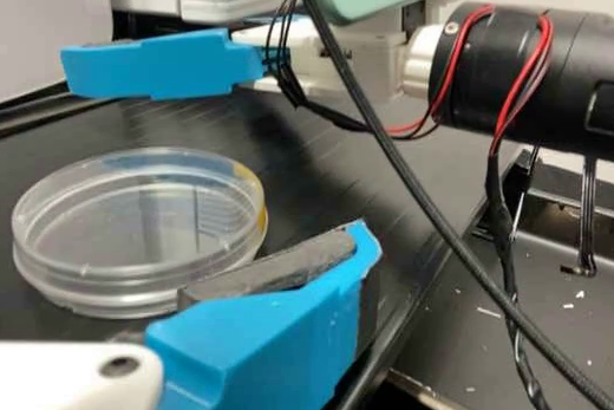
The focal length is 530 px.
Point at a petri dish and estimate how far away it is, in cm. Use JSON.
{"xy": [134, 271], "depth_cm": 17.0}
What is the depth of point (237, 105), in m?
0.393
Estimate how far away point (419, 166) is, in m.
0.309
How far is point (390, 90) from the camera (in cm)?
25.3
